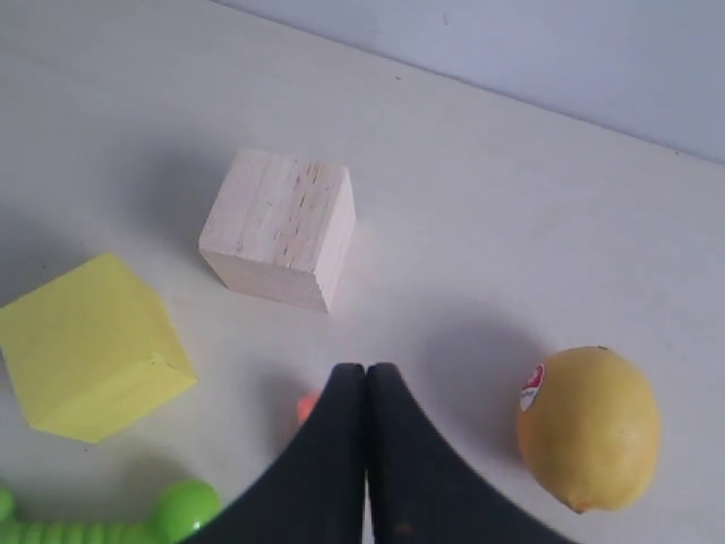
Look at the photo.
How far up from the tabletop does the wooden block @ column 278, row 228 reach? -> About 0.06 m.
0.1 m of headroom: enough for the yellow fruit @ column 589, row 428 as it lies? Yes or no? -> Yes.
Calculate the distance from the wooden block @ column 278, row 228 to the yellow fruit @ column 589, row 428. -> About 0.16 m.
